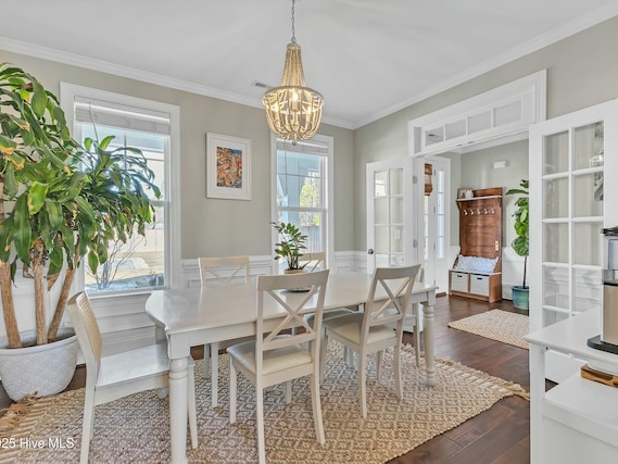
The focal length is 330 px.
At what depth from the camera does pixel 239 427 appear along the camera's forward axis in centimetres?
200

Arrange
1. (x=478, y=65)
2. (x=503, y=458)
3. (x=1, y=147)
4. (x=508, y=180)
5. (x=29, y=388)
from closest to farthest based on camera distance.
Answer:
(x=503, y=458)
(x=1, y=147)
(x=29, y=388)
(x=478, y=65)
(x=508, y=180)

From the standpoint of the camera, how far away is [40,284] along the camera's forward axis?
7.96ft

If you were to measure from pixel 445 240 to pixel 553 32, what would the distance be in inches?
152

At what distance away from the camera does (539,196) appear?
8.33ft

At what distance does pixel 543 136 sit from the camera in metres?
2.52

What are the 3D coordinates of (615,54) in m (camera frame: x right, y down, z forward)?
(2.16, -1.25, 2.19)

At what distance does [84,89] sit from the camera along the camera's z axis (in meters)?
3.04

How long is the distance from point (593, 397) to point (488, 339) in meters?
2.56

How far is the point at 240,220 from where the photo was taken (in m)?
3.84

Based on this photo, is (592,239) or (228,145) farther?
(228,145)

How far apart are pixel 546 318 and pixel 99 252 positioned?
3476 mm

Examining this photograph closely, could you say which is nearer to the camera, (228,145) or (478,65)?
(478,65)

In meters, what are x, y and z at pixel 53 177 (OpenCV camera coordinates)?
(-1.63, -0.35, 2.17)

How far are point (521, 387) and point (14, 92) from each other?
4004 mm

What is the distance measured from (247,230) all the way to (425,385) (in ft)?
8.09

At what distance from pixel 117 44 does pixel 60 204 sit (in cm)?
155

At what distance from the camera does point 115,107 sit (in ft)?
10.4

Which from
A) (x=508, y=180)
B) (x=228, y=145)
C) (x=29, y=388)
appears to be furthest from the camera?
(x=508, y=180)

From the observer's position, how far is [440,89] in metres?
3.46

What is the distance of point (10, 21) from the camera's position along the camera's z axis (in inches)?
99.3

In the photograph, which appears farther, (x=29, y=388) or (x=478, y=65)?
(x=478, y=65)

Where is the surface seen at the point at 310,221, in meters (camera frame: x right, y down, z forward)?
(0.02, -0.15, 4.46)
